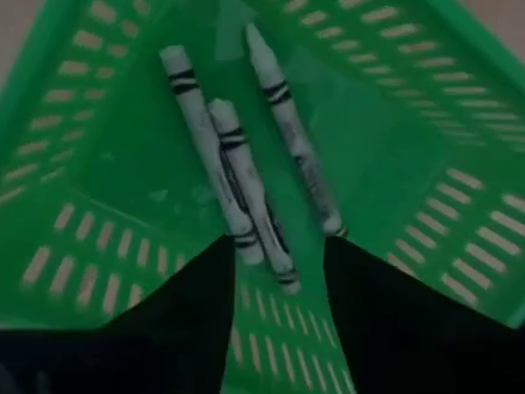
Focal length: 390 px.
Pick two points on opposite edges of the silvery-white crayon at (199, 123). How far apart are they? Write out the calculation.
Physical size ~ 8.3 cm
Opposite edges: (170, 47), (254, 264)
Apparent size = sqrt((254 - 170)**2 + (264 - 47)**2) = 233 px
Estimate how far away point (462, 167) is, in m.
0.15
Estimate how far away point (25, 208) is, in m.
0.10
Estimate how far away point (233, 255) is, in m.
0.09
